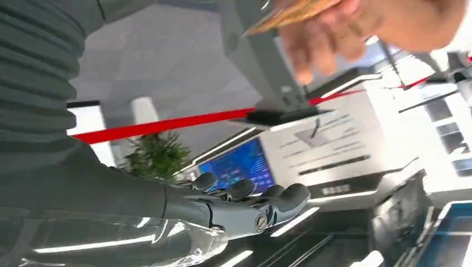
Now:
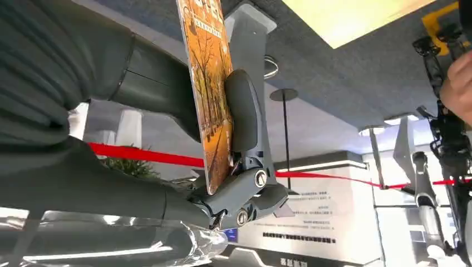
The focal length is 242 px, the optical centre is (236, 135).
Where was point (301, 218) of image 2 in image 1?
[330, 146]
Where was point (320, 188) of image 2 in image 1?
[340, 112]
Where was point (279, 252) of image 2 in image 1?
[320, 184]
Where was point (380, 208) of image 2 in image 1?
[404, 112]
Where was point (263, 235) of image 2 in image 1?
[300, 174]
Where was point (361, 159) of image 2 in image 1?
[373, 71]
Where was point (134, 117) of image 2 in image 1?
[145, 103]
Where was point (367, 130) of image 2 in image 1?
[374, 37]
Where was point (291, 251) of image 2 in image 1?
[331, 179]
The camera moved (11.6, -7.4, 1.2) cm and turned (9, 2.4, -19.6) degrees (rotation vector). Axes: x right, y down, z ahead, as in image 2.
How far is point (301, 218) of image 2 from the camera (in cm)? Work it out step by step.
In image 1: (330, 146)
Lens distortion: small
Without the rotation = (330, 146) rotated by (-9, -2.4, 19.6) degrees = (306, 213)
Disparity in x = 306 − 301 = 5 px, too small to triangulate
Depth by eye ≈ 517.3 cm
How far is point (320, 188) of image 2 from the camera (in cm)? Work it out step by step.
In image 1: (340, 112)
Lens distortion: small
Without the rotation = (340, 112) rotated by (-9, -2.4, 19.6) degrees = (324, 184)
Disparity in x = 324 − 320 = 4 px, too small to triangulate
Depth by eye ≈ 508.8 cm
